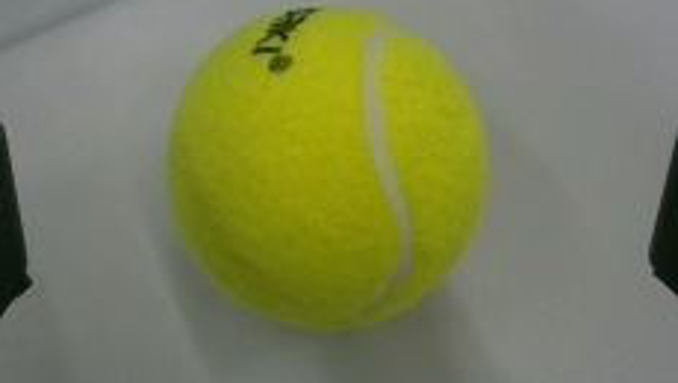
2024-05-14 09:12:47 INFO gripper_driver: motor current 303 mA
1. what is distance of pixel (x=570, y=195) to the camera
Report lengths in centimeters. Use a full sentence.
The z-distance from the camera to pixel (x=570, y=195) is 17.3 cm.
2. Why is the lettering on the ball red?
The lettering on the ball is actually black, not red.
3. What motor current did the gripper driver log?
303 mA
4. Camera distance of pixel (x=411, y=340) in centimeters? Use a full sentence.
By my estimate, pixel (x=411, y=340) is 15.7 cm from the camera.
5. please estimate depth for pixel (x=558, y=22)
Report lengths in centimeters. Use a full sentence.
The distance between the camera and pixel (x=558, y=22) comes out to 19.5 cm.
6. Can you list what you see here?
A tennis ball, a pale surface and two dark gripper fingers.
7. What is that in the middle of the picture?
It's a tennis ball.
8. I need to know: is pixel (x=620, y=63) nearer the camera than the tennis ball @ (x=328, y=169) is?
no
